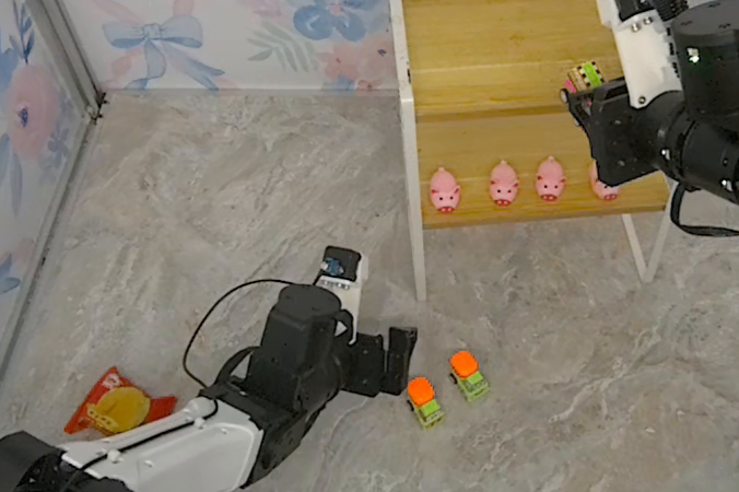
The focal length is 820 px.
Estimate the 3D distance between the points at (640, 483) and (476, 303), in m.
0.276
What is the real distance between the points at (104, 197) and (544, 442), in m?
0.665
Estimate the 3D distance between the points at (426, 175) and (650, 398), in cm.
36.2
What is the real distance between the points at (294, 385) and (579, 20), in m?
0.452
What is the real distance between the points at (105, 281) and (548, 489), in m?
0.595
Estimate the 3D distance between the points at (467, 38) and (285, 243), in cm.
40.1
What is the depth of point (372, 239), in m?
1.066
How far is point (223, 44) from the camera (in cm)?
119.1
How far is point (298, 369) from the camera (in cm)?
70.6
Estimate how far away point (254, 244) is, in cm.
106.2
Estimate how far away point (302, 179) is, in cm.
113.2
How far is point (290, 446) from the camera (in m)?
0.692
